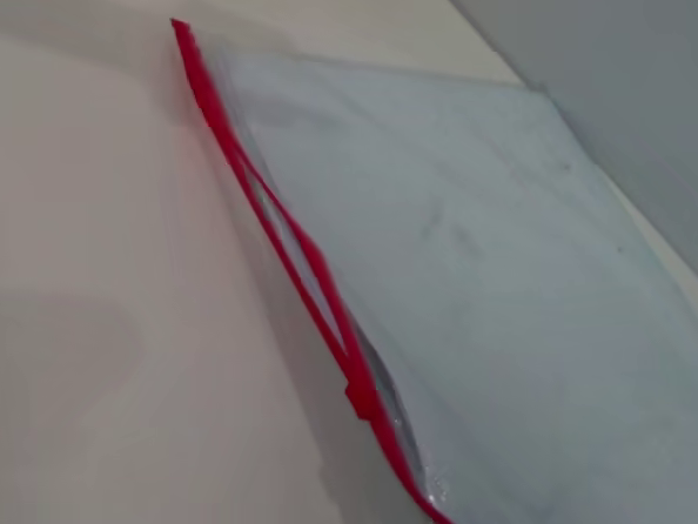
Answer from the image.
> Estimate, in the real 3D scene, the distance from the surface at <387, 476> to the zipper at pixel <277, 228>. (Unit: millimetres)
101 mm.
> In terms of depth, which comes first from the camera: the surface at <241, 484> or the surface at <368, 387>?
The surface at <241, 484>.
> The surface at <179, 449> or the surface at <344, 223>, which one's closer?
The surface at <179, 449>.
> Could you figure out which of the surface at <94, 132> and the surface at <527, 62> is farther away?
The surface at <527, 62>.
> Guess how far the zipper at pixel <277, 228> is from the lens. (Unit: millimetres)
273 mm.
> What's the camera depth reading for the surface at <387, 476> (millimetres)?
226 mm.
